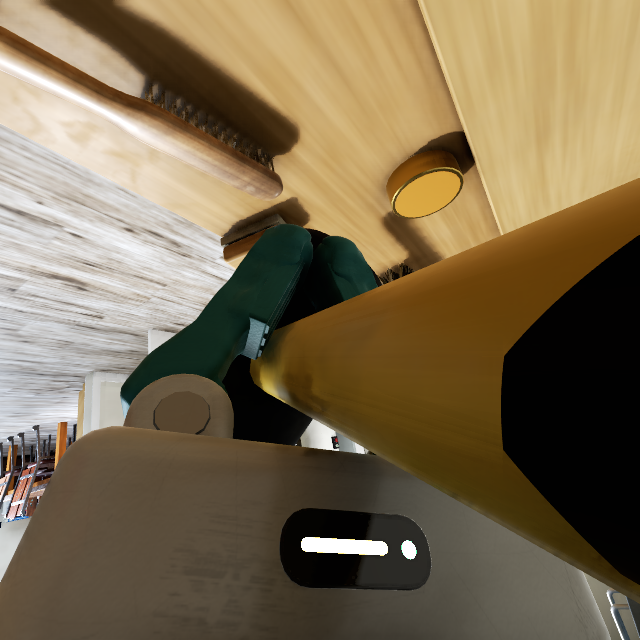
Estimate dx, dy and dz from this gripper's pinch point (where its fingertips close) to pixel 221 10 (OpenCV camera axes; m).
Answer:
(-0.058, -0.173, 0.106)

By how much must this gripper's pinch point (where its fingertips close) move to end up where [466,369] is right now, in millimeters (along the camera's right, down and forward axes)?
(12, 24, -101)

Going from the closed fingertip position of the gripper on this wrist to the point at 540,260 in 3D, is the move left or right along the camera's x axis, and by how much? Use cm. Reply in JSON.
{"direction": "right", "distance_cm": 1.6}

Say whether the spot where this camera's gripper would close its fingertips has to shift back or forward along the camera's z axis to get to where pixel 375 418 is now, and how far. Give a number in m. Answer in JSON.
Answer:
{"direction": "back", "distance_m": 0.091}

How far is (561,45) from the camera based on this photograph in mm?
280

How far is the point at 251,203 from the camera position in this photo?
1.284 ft

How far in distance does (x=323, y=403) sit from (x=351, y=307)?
13mm

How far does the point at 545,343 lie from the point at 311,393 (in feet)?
0.092

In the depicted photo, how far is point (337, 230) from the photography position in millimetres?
468

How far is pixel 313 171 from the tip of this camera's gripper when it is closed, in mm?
277

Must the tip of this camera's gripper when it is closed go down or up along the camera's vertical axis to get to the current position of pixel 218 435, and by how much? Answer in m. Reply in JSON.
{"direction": "down", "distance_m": 0.042}

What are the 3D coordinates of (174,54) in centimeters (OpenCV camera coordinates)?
(-9.9, -18.0, 24.5)

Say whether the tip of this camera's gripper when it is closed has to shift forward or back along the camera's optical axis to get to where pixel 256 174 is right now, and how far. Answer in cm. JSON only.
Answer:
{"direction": "forward", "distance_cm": 18.8}

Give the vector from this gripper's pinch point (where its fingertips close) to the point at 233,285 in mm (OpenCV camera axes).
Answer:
(-18, 13, -29)

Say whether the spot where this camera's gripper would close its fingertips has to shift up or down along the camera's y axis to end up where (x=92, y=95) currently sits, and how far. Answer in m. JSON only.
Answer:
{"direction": "up", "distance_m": 0.118}

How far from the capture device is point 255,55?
0.255m

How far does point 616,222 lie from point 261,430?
4.50 inches

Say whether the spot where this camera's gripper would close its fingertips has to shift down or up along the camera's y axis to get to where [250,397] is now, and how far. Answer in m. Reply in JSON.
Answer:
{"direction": "down", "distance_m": 0.046}

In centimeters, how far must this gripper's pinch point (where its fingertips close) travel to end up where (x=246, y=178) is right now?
22.2

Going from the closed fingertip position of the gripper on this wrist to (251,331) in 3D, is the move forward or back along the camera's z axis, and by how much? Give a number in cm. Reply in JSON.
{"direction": "back", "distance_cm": 3.3}
